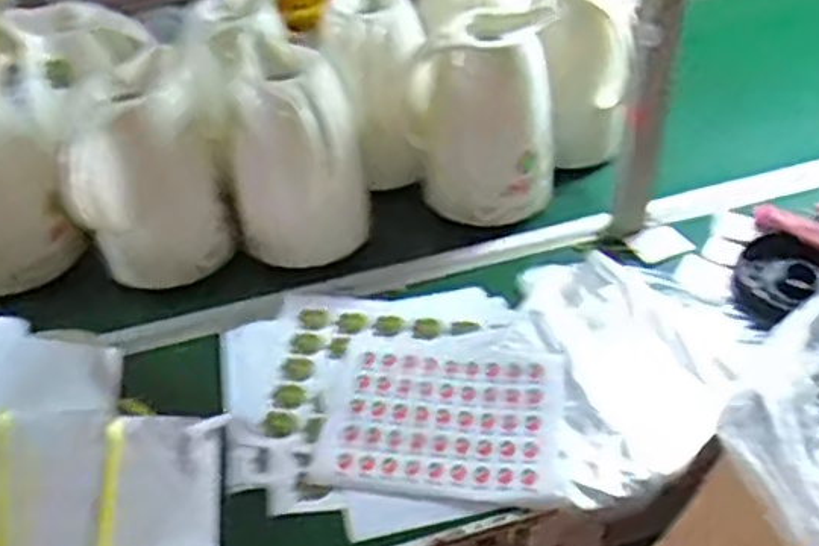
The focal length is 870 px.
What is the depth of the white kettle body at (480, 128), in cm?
106.1
